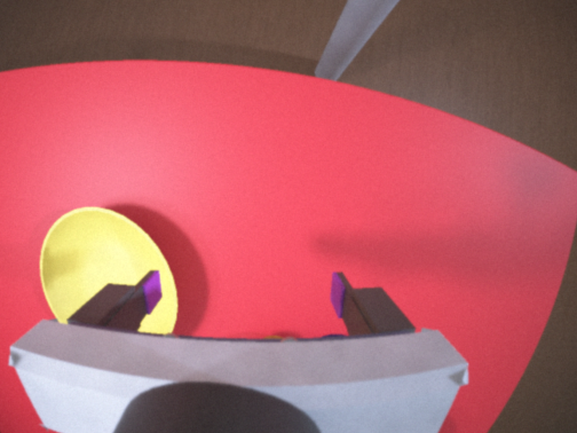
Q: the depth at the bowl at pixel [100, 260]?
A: Maybe 26.6 cm.
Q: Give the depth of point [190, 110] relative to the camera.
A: About 25.3 cm from the camera.
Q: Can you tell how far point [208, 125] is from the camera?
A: The camera is 25.7 cm from point [208, 125].
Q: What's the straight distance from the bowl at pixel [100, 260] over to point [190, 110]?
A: It comes to 17.8 cm.
